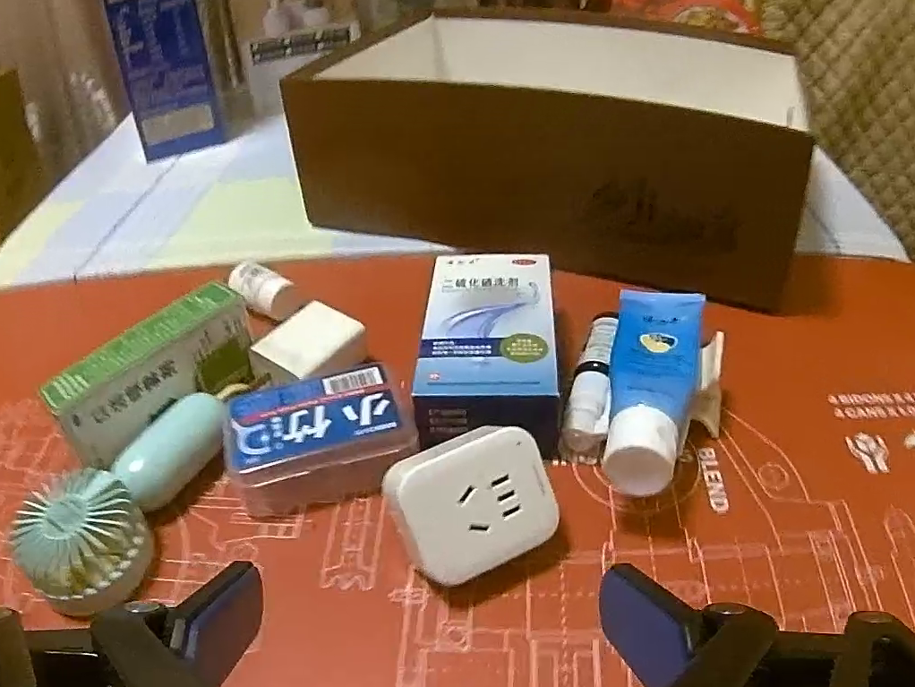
Input: Say the blue tube is blown leftward. Does it drift toward the middle or the edge of the image?
Output: the middle
Input: Is it accurate to tell a viewer of this photo that the white plug adapter sits on the left side of the blue tube?
Output: yes
